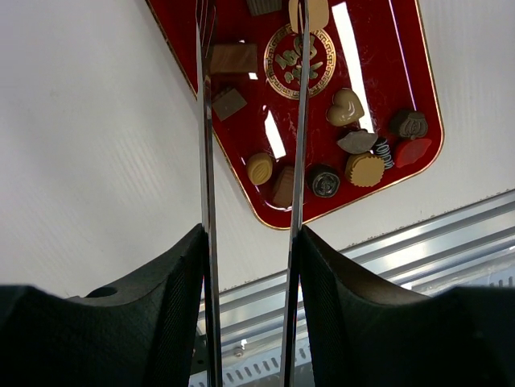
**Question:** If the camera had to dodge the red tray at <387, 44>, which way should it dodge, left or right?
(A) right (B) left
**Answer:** (B)

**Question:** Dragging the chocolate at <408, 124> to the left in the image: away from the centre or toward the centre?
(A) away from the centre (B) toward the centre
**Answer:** (B)

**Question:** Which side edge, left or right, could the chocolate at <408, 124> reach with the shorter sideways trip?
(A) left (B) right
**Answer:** (B)

